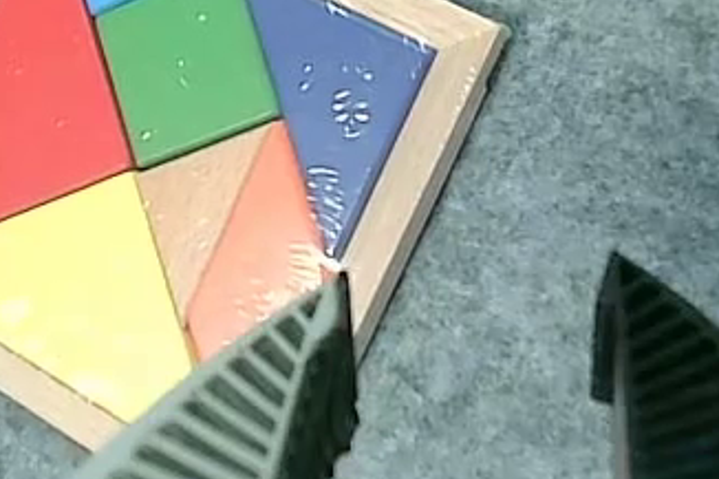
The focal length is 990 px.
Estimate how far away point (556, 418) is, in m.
0.196
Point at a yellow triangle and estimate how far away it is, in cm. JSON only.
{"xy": [60, 283], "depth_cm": 21.5}
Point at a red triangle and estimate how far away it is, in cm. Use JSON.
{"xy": [31, 131], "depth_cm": 21.6}
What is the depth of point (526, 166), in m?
0.197
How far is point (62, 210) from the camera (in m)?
0.214
